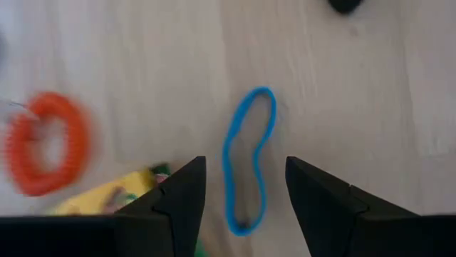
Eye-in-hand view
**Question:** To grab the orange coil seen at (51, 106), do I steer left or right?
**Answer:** Left, I think.

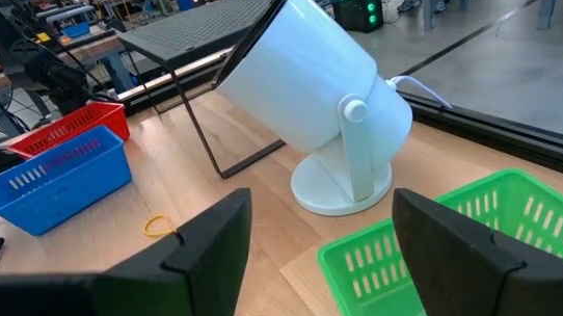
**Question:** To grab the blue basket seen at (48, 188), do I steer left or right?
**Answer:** Left, I think.

